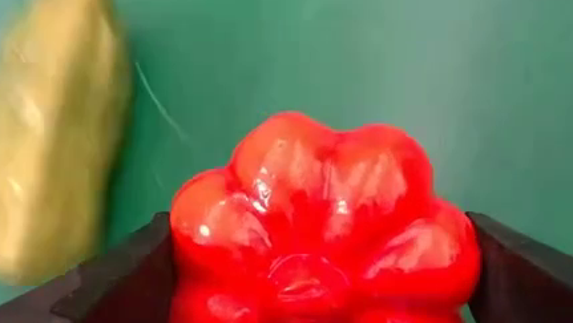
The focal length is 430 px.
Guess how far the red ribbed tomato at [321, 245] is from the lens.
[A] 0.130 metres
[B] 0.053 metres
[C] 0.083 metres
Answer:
C
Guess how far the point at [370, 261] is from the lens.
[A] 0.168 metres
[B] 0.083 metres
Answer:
B
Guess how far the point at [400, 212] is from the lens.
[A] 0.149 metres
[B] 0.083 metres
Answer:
B
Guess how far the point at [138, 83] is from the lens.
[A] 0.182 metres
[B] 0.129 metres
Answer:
A
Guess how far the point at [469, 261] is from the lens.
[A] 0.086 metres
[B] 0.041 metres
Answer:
A
